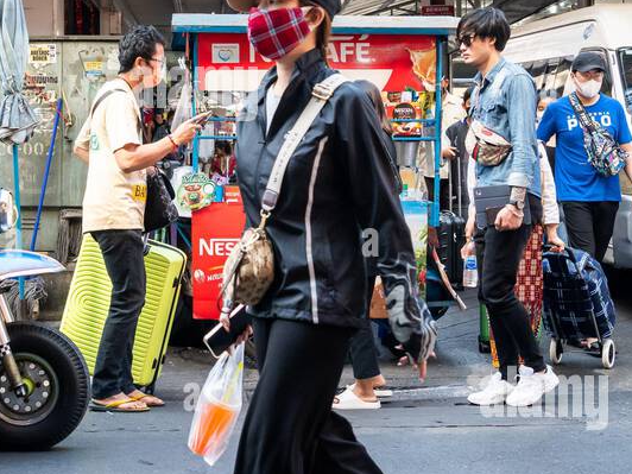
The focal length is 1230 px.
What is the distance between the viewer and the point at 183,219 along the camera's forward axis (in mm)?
8878

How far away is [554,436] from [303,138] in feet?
11.6

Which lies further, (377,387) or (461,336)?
(461,336)

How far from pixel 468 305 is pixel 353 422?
463 cm

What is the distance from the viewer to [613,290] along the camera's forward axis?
12105 mm

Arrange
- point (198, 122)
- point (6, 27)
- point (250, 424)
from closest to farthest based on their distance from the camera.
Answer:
point (250, 424), point (198, 122), point (6, 27)

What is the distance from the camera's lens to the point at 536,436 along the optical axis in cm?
653

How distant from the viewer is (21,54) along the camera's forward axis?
1030cm

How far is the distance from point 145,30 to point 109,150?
720 mm

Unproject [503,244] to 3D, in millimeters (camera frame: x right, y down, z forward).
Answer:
(999, 32, 6767)

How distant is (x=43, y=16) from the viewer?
11.9m

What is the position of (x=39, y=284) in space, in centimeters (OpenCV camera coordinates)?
(-226, 39, 998)

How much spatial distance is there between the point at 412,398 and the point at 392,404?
18cm

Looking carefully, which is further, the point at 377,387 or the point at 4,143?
the point at 4,143

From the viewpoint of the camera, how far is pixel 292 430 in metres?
3.42

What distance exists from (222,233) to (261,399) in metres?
5.05

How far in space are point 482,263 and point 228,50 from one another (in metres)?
2.80

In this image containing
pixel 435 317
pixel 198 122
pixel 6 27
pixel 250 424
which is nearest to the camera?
pixel 250 424

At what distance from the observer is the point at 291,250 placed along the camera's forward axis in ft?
11.5

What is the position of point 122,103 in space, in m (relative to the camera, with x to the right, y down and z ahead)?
(-1.08, -0.75, 6.82)

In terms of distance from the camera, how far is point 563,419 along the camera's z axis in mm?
6952

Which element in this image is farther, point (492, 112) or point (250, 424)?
point (492, 112)

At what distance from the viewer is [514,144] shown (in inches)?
268
